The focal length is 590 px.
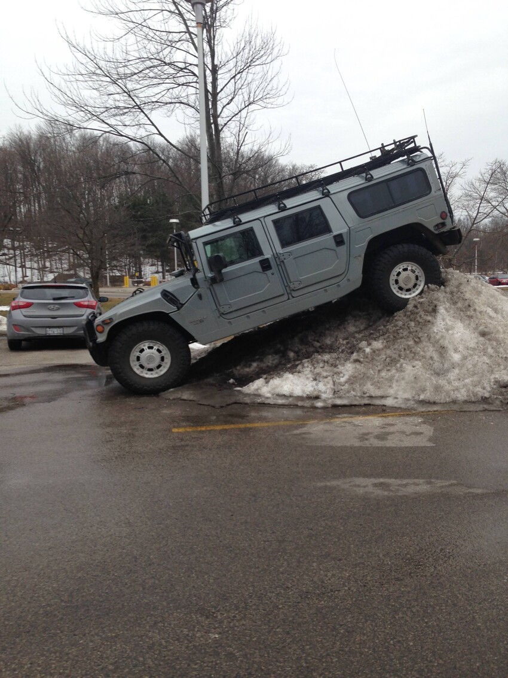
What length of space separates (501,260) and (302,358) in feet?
197

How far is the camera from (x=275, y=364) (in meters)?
8.33

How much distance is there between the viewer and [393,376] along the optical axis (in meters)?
7.29

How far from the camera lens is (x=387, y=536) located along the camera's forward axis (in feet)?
12.0

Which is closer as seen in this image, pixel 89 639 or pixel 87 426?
pixel 89 639

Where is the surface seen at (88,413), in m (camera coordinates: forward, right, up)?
(7.14, -2.01, -0.90)

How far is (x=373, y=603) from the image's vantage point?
2.93m

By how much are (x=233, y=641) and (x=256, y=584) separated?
1.62ft

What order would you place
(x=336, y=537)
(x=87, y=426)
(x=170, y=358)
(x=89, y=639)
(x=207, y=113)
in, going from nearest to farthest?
(x=89, y=639)
(x=336, y=537)
(x=87, y=426)
(x=170, y=358)
(x=207, y=113)

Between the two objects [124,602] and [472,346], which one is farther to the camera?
[472,346]

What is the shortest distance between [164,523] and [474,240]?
3107 centimetres

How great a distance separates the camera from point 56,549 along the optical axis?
3555 millimetres

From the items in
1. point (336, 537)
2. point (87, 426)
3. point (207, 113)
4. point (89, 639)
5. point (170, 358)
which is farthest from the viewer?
point (207, 113)

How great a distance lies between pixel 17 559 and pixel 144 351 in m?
4.59

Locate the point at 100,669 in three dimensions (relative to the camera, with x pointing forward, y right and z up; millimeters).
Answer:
(2471, -644, -1389)

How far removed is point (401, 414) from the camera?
661 cm

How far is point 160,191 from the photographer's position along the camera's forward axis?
106 ft

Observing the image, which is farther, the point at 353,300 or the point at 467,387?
the point at 353,300

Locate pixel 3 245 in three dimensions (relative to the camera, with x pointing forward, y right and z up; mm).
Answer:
(32562, -13858, 5166)

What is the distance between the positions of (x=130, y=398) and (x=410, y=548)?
516 centimetres

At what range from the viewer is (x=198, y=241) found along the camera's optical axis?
7824 millimetres

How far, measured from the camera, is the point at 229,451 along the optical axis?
5.51m

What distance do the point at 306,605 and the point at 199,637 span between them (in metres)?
0.56
